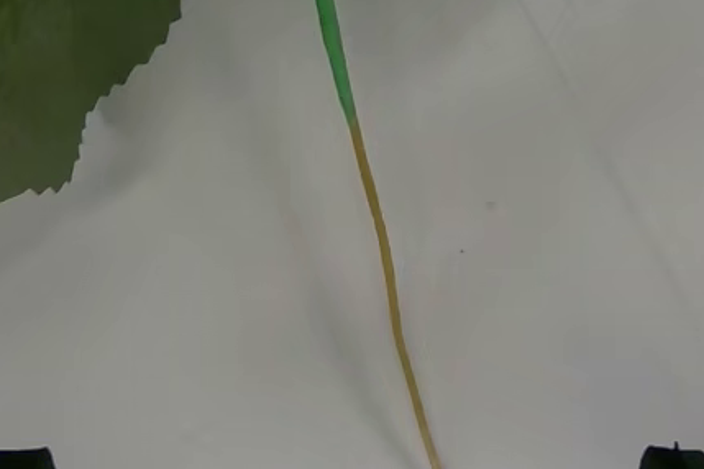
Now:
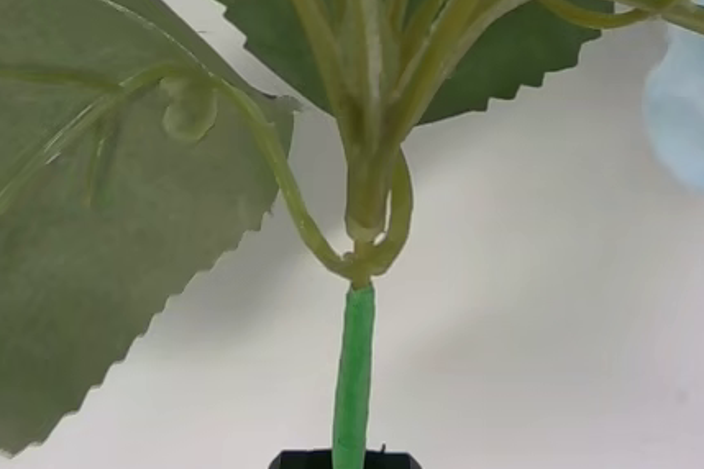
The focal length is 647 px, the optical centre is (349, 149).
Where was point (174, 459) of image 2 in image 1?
out of view
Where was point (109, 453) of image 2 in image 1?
out of view
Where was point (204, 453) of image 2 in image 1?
out of view
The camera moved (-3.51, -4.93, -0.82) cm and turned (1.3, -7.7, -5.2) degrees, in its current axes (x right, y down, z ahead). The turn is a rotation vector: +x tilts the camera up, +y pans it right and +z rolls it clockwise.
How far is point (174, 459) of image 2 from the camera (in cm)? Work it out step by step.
Match in image 1: out of view, so can't triangulate
Depth ≈ 18.8 cm
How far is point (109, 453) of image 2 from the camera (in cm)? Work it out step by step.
Match in image 1: out of view, so can't triangulate
Depth ≈ 18.6 cm
